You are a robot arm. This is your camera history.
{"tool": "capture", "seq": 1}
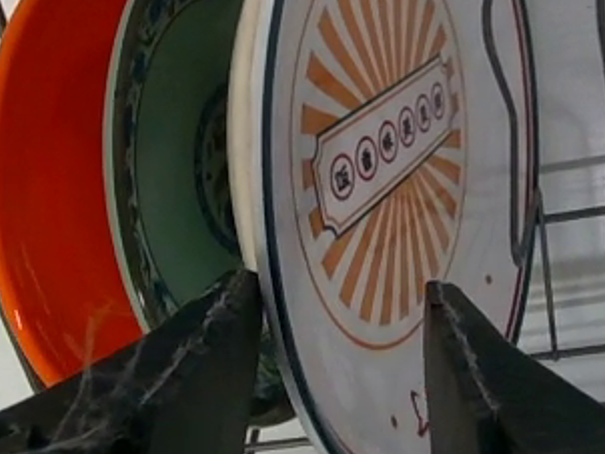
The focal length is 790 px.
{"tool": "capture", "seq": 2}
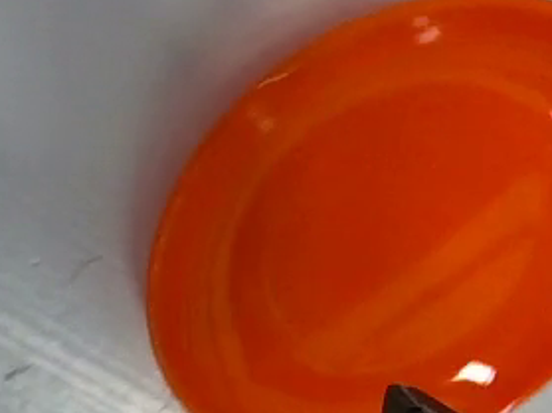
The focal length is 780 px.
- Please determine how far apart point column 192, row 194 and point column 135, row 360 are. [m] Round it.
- About 0.06 metres
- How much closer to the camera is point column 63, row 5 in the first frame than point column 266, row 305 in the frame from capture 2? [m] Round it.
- 0.03 metres
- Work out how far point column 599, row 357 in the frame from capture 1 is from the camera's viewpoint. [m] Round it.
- About 0.33 metres
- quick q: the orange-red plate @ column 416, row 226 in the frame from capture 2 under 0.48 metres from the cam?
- Yep
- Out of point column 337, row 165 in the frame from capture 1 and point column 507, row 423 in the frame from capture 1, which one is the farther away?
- Point column 337, row 165 in the frame from capture 1
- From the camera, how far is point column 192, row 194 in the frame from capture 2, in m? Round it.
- About 0.20 metres
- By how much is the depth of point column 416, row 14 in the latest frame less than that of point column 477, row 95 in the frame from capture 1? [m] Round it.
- 0.05 metres
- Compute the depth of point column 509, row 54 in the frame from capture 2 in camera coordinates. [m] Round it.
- About 0.22 metres
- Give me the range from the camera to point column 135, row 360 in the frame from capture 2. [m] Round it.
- About 0.22 metres
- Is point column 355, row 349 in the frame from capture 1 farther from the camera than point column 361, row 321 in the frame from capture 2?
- Nope
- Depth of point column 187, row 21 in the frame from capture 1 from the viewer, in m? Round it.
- About 0.20 metres
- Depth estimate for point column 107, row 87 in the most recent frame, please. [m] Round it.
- About 0.19 metres
